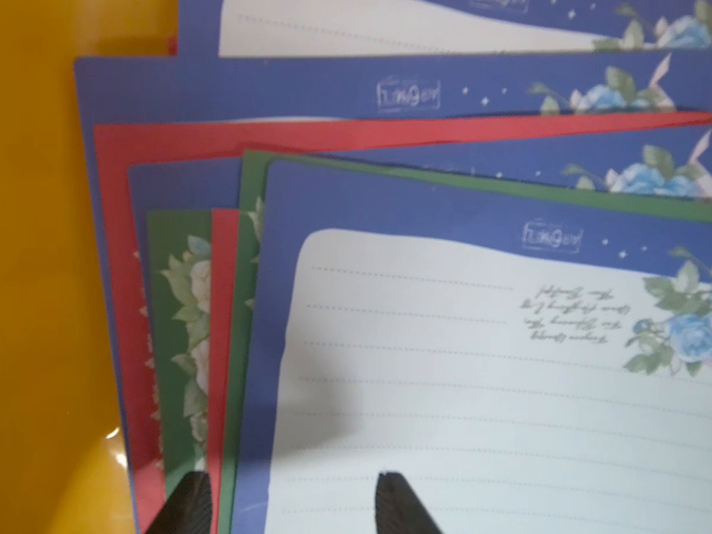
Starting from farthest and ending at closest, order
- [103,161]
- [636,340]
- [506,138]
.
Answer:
[636,340] > [506,138] > [103,161]

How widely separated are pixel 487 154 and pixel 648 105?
0.044m

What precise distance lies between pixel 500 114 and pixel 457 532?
0.114 metres

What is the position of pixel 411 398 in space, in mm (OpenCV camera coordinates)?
(14, 34, 115)

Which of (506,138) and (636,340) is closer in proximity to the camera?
(506,138)

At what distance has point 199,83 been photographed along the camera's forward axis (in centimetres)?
8.4

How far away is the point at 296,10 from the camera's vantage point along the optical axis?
0.087 meters

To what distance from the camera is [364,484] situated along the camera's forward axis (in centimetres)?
11.9

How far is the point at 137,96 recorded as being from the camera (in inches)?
3.22

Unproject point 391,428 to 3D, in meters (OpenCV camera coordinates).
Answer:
(0.009, 0.043, 0.116)

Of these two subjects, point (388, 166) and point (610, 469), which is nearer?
point (388, 166)

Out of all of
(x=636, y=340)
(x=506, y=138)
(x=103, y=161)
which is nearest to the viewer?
(x=103, y=161)

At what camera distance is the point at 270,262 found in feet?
0.322

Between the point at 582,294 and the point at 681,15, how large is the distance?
0.224ft

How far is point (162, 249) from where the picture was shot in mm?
92

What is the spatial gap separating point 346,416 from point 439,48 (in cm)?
9.2

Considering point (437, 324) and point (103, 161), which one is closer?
point (103, 161)

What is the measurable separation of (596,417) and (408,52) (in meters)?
0.109

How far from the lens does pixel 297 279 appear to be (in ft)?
0.330

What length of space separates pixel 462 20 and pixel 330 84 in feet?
0.113

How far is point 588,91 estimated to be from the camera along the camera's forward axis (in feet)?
0.356

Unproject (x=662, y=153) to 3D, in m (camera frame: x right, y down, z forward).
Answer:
(0.076, -0.027, 0.116)

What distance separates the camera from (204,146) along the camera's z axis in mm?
88
